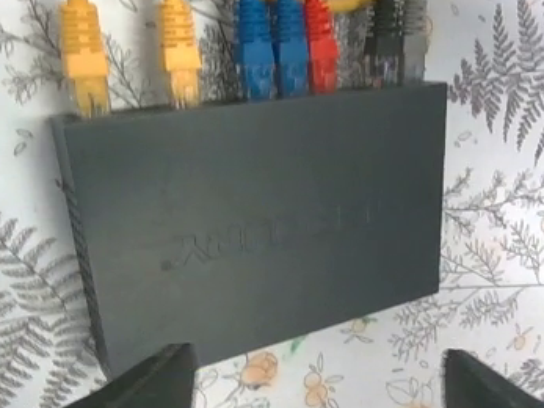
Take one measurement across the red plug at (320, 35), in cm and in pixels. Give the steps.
Actual span ≈ 3.3 cm
Opposite edges: (318, 3), (325, 92)
Apparent span = √((325 − 318)² + (92 − 3)²) = 89 px
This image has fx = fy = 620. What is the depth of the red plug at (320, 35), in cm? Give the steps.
Depth = focal length × actual span / apparent span = 620 × 3.3 / 89 = 23.0 cm
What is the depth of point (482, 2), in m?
0.296
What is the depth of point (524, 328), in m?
0.389
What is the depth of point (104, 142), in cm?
19.9
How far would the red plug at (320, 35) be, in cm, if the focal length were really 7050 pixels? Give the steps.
Depth = focal length × actual span / apparent span = 7050 × 3.3 / 89 = 261.4 cm
